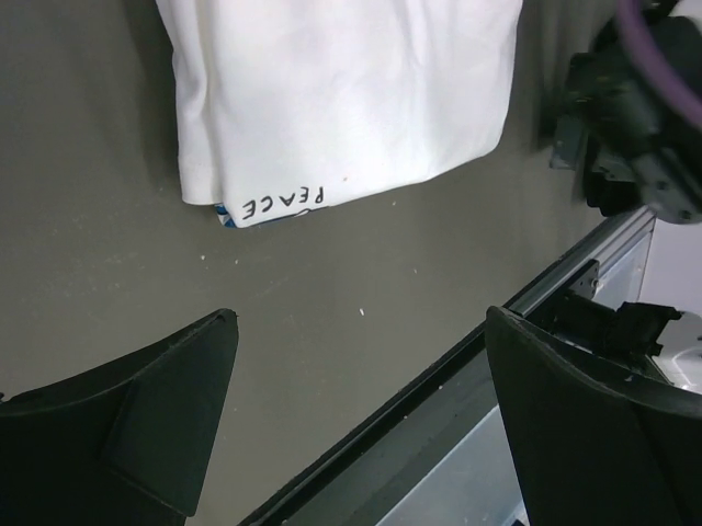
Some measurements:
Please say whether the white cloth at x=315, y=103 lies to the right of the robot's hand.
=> No.
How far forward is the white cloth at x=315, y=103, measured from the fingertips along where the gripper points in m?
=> 0.115
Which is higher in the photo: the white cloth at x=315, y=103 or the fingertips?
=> The white cloth at x=315, y=103.
